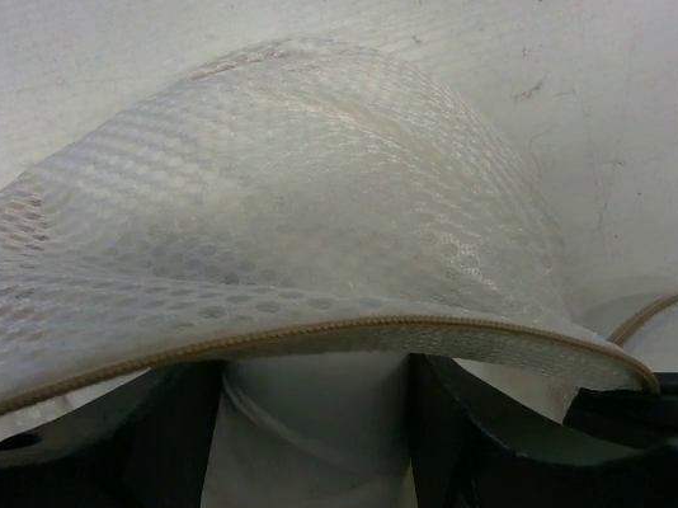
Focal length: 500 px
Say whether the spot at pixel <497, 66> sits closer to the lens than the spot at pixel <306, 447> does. No.
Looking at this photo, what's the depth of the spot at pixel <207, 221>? 4.8 inches.
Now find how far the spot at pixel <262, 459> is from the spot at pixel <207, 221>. 2.6 inches.
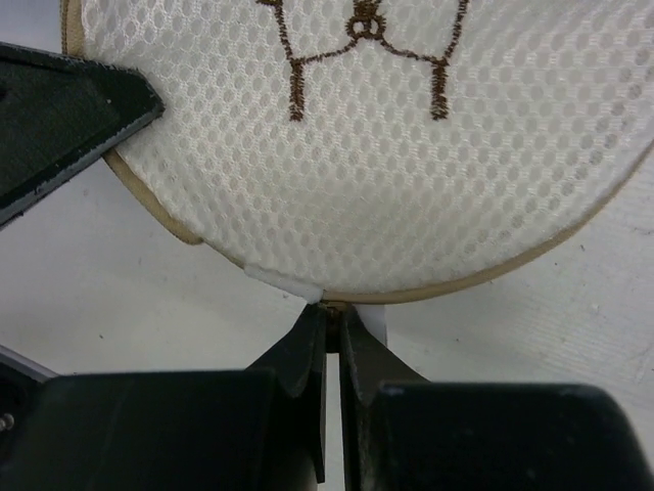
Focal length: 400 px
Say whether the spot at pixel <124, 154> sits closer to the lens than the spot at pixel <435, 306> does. Yes.
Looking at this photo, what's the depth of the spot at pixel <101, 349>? 11.8 inches.
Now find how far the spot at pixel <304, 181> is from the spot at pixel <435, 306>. 5.4 inches.
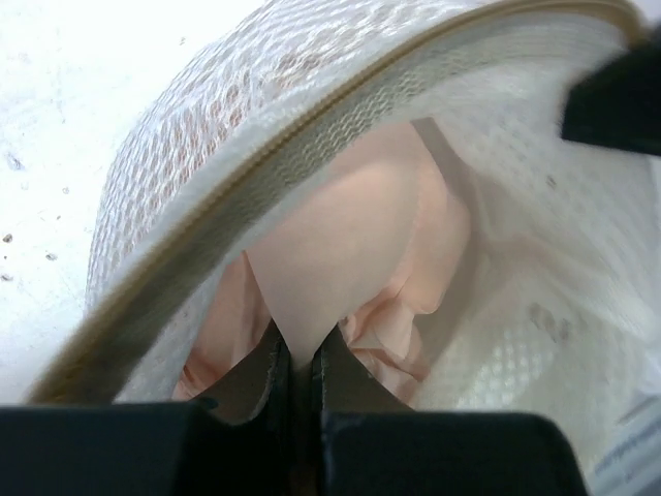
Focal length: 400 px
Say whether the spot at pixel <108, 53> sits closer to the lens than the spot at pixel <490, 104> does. No.
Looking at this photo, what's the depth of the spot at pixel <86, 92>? 6.0 inches.
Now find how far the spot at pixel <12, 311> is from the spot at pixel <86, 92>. 3.6 inches.
